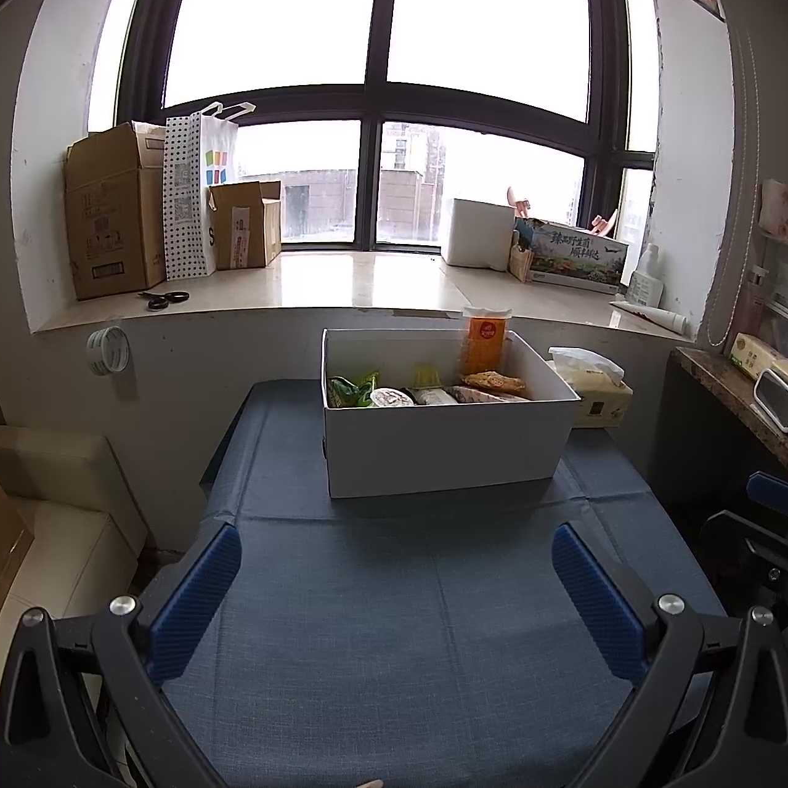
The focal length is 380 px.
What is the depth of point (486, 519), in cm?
40.7
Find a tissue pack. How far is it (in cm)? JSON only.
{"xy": [594, 388], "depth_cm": 52.9}
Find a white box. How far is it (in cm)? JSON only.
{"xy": [442, 450], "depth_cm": 40.5}
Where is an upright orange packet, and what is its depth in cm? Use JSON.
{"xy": [485, 348], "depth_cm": 55.9}
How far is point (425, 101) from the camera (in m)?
0.795
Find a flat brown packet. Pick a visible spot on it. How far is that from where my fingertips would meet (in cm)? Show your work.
Where the fingertips would meet: pixel (398, 512), depth ≈ 13.1 cm
Flat brown packet: pixel (492, 381), depth ≈ 50.9 cm
Ahead = object depth - fingertip depth = 50.9 - 13.1 = 37.8 cm
Right of the fingertips ≈ 12.9 cm
Down from the fingertips ≈ -7.9 cm
Distance = √(ahead² + right² + down²) = √(37.8² + 12.9² + (-7.9)²) = 40.7 cm
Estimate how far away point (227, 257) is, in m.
0.792
